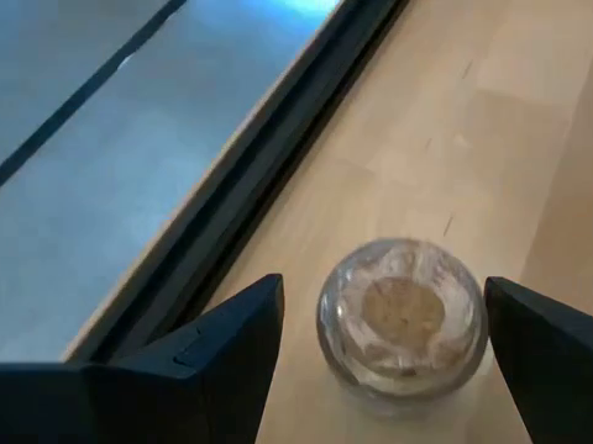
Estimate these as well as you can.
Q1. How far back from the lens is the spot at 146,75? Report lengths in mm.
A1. Depth: 1545 mm.

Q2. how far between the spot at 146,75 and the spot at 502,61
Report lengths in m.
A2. My estimate is 1.578 m.

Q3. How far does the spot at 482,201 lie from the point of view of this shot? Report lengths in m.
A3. It's 0.152 m away.

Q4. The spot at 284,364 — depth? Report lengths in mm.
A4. 136 mm, roughly.

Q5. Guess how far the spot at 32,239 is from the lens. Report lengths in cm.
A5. 126.5 cm, roughly.

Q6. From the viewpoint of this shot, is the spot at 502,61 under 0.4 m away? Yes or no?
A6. Yes

